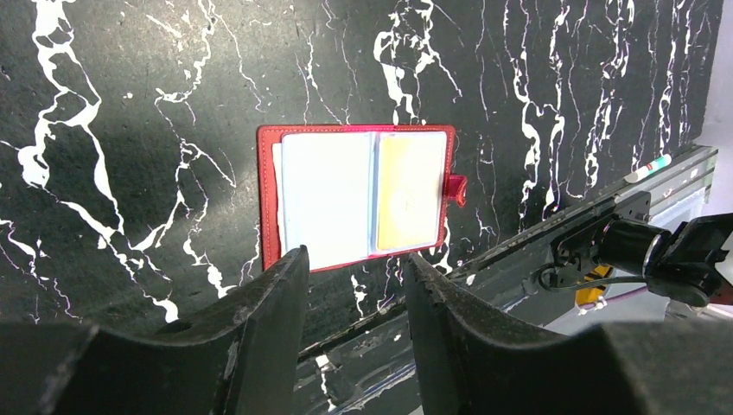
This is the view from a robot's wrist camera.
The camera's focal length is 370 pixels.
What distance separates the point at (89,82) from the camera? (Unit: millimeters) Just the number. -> 187
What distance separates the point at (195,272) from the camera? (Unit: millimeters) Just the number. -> 237
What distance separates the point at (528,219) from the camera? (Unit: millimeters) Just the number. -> 395
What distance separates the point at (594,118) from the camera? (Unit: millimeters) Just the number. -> 408
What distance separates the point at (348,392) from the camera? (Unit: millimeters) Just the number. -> 331
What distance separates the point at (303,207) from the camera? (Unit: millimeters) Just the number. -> 255
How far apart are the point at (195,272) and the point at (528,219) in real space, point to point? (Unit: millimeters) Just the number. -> 326
